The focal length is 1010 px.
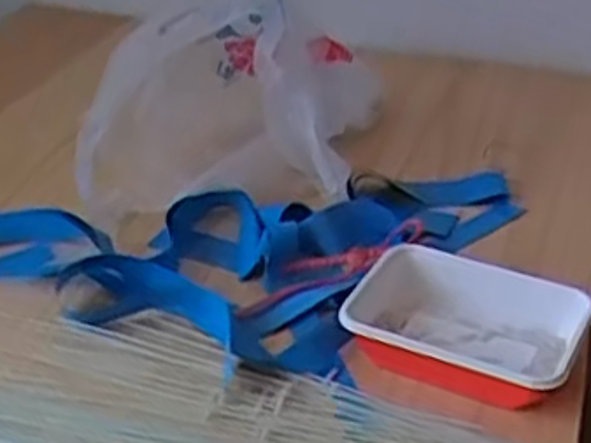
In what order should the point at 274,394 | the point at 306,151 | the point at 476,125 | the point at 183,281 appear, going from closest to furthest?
the point at 274,394
the point at 183,281
the point at 306,151
the point at 476,125

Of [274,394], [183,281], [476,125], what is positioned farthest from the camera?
[476,125]

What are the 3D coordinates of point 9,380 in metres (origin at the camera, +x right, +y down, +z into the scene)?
(-0.204, 0.114, 0.741)

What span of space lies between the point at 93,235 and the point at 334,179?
0.216m

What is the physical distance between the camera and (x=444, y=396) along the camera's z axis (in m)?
0.716

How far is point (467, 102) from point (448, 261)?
1.729ft

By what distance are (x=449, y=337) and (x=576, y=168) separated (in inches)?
25.44

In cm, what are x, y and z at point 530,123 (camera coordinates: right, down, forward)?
(30.6, -12.8, 129.7)

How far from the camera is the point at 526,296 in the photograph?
2.530ft

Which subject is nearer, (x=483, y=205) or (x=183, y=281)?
(x=183, y=281)

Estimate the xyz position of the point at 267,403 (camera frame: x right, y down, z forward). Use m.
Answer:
(-0.019, 0.128, 0.714)

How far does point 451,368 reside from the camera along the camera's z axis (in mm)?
715

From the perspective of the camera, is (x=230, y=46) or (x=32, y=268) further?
(x=230, y=46)

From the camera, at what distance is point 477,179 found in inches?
37.87

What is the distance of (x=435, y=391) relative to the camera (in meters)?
0.719

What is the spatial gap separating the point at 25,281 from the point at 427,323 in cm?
32.7

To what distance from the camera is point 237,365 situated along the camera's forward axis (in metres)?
0.742

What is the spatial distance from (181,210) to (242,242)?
0.069 metres

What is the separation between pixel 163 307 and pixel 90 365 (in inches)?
3.20

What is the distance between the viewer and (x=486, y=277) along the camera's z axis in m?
0.780

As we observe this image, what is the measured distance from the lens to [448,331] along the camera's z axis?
0.795 metres

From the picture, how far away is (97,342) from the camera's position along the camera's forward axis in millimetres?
771
